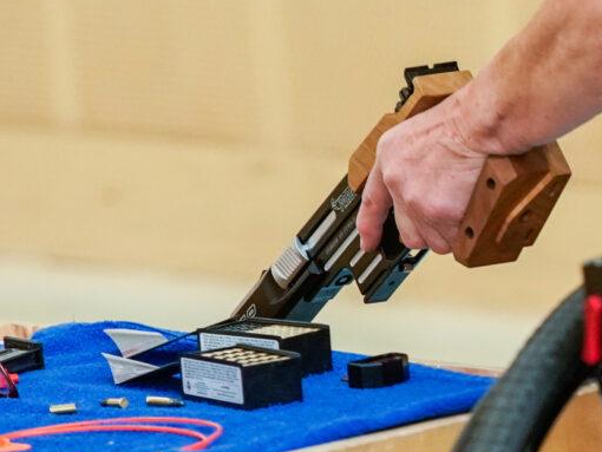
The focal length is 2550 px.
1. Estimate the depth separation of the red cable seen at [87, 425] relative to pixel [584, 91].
0.27 m.
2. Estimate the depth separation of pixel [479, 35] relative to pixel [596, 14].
1.18 m.
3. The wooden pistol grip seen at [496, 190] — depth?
1.74 m.
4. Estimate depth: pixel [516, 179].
1.73 m.
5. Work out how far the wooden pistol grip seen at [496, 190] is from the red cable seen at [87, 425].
0.36 m.
